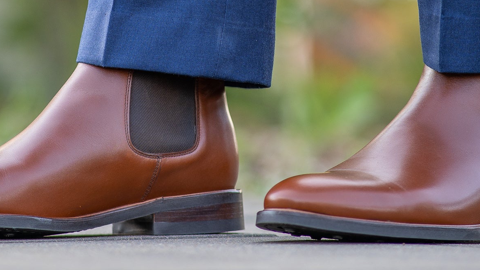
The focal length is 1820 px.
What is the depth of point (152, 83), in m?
1.447
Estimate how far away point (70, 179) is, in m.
1.411
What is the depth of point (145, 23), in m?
1.415
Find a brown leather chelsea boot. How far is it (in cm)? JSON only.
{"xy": [87, 165], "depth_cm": 141.7}
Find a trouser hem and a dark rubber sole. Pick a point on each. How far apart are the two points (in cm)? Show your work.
Trouser hem: pixel (184, 49), depth ~ 141.4 cm
Dark rubber sole: pixel (38, 226), depth ~ 140.0 cm
Gap in the image plane ~ 17.6 cm
Depth gap = 141.4 - 140.0 = 1.4 cm
Straight-line distance = sqrt(gap in the image plane**2 + depth gap**2) = sqrt(17.6**2 + 1.4**2) = 17.7 cm
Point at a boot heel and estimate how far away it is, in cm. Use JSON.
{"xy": [187, 220], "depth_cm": 145.9}
